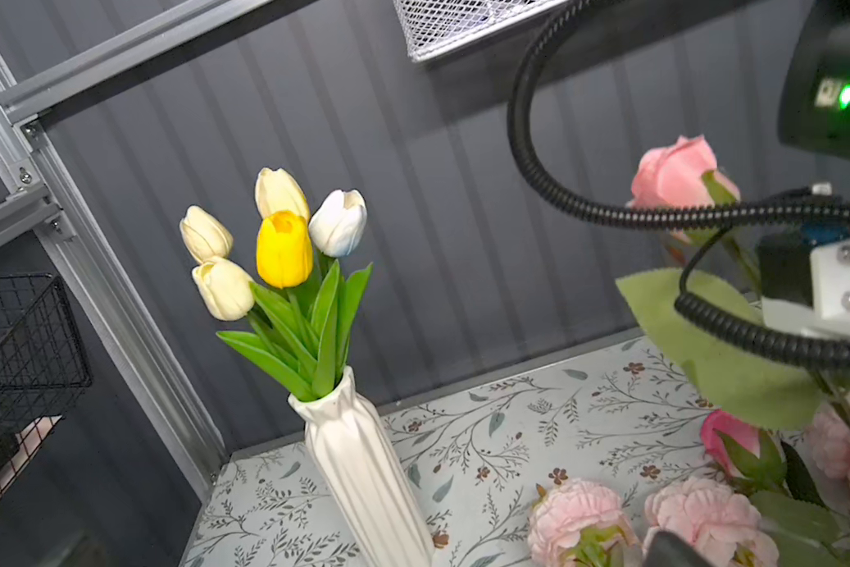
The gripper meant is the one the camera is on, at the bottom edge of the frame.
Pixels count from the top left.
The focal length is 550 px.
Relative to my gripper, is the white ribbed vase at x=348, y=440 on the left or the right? It's left for the white ribbed vase at x=348, y=440.
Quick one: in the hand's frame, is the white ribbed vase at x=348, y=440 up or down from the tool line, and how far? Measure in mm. Move the gripper 218 mm down.
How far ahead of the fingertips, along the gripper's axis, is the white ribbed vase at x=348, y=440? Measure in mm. 243 mm.
